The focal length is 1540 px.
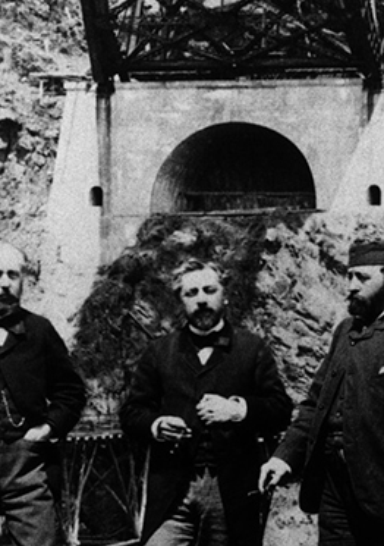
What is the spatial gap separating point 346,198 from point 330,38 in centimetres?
263

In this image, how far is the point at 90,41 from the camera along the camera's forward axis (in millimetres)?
24365

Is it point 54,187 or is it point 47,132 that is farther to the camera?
point 47,132

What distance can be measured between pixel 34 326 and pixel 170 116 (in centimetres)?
1726

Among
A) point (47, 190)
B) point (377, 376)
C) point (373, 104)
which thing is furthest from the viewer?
point (47, 190)

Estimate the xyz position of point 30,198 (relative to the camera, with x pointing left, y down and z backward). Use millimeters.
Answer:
(3347, -1537, -32005)

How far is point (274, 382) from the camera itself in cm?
745

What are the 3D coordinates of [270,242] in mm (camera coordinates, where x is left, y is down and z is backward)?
(-1285, -492, -25156)

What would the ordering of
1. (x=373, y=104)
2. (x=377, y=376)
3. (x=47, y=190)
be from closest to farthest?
(x=377, y=376)
(x=373, y=104)
(x=47, y=190)

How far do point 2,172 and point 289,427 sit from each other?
26.1 metres

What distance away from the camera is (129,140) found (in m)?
25.2

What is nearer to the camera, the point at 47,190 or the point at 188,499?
the point at 188,499

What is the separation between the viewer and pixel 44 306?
1002 inches

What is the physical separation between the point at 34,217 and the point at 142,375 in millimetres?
24130

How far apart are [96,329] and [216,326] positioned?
58.7ft

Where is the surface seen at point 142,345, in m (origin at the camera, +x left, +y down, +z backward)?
(0.79, 1.17, -24.97)

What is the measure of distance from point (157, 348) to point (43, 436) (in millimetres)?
720

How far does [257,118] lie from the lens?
24744 mm

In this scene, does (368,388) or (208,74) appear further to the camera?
(208,74)

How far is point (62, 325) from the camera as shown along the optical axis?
25.6 metres

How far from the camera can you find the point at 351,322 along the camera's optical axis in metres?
7.09

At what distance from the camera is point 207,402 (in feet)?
23.8

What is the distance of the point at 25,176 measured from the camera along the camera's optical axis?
106 feet
